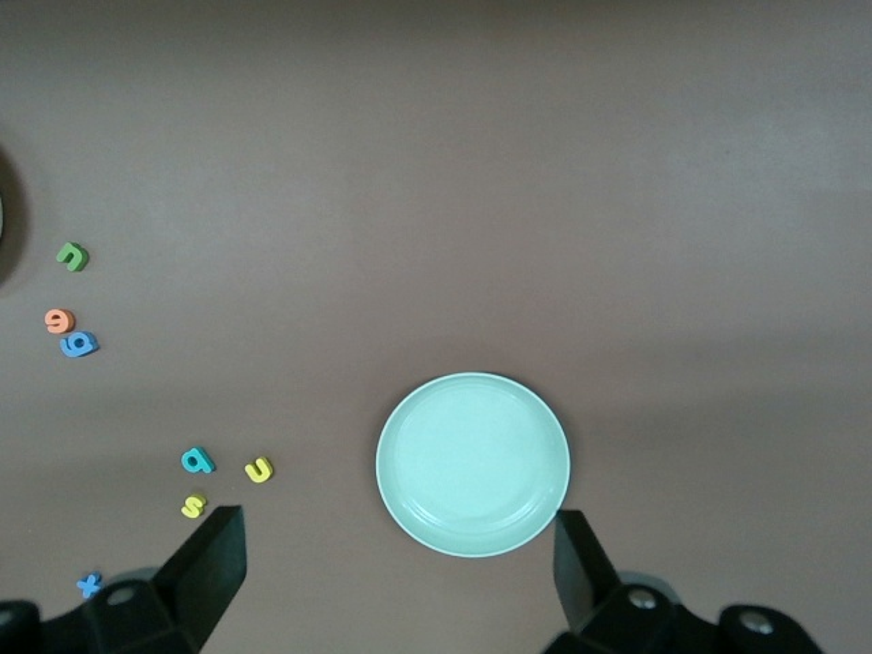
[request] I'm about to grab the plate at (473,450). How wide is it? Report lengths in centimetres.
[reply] approximately 19.7 cm
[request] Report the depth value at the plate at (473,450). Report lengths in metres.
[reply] approximately 0.558 m
